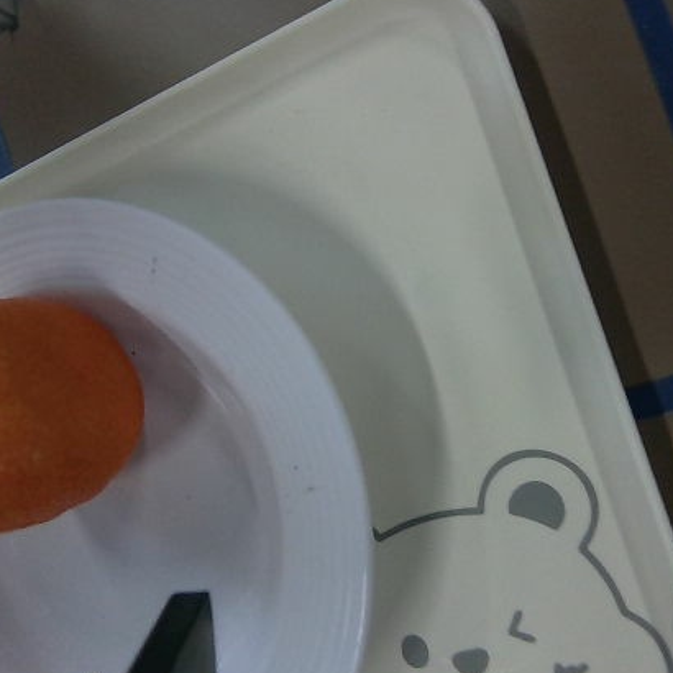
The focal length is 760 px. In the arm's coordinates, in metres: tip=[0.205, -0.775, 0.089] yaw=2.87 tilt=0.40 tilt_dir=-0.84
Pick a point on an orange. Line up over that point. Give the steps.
Orange: at (13, 407)
Where the gripper would land: (511, 540)
Gap right in the picture ≈ -0.125 m
Gap up in the picture ≈ 0.044 m
Picture right, in the arm's axes = (cos(yaw), sin(yaw)) = (cos(2.87), sin(2.87)) = (-0.963, 0.268)
Picture up, in the arm's axes = (-sin(yaw), cos(yaw)) = (-0.268, -0.963)
Move = gap right × picture right + gap up × picture up = -0.125 × (-0.963, 0.268) + 0.044 × (-0.268, -0.963) = (0.109, -0.076) m
New position = tip + move = (0.205, -0.775) + (0.109, -0.076) = (0.314, -0.851) m
Distance to move = √(0.109² + (-0.076)²) = 0.133 m
Already lined up (within 0.02 m)? 0.133 ≥ 0.02, so no
